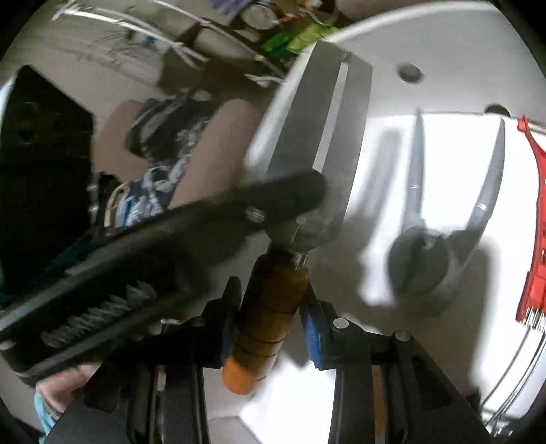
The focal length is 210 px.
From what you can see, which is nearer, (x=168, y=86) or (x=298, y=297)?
(x=298, y=297)

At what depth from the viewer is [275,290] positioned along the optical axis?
9.6 cm

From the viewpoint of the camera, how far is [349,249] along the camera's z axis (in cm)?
16.2

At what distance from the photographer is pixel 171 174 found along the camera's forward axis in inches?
25.43

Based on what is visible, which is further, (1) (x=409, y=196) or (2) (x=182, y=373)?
(1) (x=409, y=196)

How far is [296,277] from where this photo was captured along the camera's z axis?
0.097 m

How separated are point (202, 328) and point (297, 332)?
120 mm

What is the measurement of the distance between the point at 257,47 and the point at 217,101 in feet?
1.577

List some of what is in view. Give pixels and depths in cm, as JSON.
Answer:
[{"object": "orange wooden handle", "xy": [269, 307], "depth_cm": 9.6}, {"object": "scraper", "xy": [324, 129], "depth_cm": 10.1}]

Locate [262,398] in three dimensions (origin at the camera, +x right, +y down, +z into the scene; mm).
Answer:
(-6, 176, 163)

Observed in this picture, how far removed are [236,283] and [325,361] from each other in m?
0.065

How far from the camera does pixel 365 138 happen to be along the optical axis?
0.181 m

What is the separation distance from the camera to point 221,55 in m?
0.955

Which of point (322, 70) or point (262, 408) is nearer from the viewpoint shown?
point (322, 70)

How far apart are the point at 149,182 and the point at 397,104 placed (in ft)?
2.598

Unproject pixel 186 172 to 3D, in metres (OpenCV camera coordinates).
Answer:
(-0.263, -0.174, 0.629)

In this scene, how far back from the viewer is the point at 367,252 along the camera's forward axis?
149mm

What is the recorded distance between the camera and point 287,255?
0.329 ft
